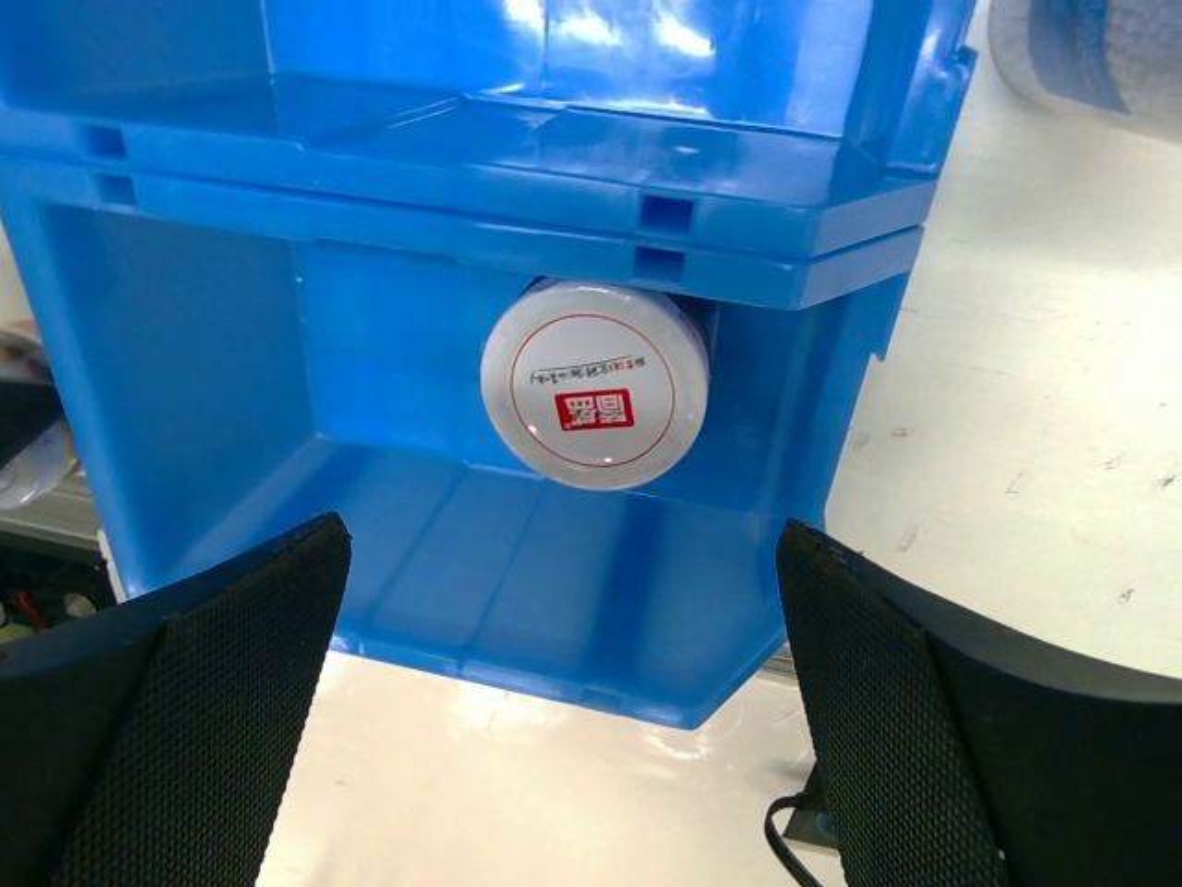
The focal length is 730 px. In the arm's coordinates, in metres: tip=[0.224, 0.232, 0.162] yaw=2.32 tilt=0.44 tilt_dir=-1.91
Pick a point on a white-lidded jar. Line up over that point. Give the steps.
White-lidded jar: pixel (593, 370)
Going straight down, the gripper lands at: (611, 422)
Error right in the picture ≈ -0.005 m
Error up in the picture ≈ 0.014 m
Picture right, in the arm's axes = (cos(yaw), sin(yaw)) = (cos(2.32), sin(2.32)) = (-0.681, 0.732)
Picture up, in the arm's axes = (-sin(yaw), cos(yaw)) = (-0.732, -0.681)
Move = error right · picture right + error up · picture up = -0.005 · (-0.681, 0.732) + 0.014 · (-0.732, -0.681) = (-0.007, -0.013) m
Goal = tip + move = (0.224, 0.232) + (-0.007, -0.013) = (0.217, 0.219) m
Distance to move = √((-0.007)² + (-0.013)²) = 0.015 m
Lined up to begin with (within 0.02 m)? 0.015 < 0.02, so yes
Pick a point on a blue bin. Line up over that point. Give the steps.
Blue bin: pixel (277, 220)
Going straight down, the gripper lands at: (611, 422)
Error right in the picture ≈ -0.079 m
Error up in the picture ≈ 0.052 m
Picture right, in the arm's axes = (cos(yaw), sin(yaw)) = (cos(2.32), sin(2.32)) = (-0.681, 0.732)
Picture up, in the arm's axes = (-sin(yaw), cos(yaw)) = (-0.732, -0.681)
Move = error right · picture right + error up · picture up = -0.079 · (-0.681, 0.732) + 0.052 · (-0.732, -0.681) = (0.016, -0.093) m
Goal = tip + move = (0.224, 0.232) + (0.016, -0.093) = (0.240, 0.139) m
Distance to move = √(0.016² + (-0.093)²) = 0.094 m
Lined up to begin with (within 0.02 m)? 0.094 ≥ 0.02, so no
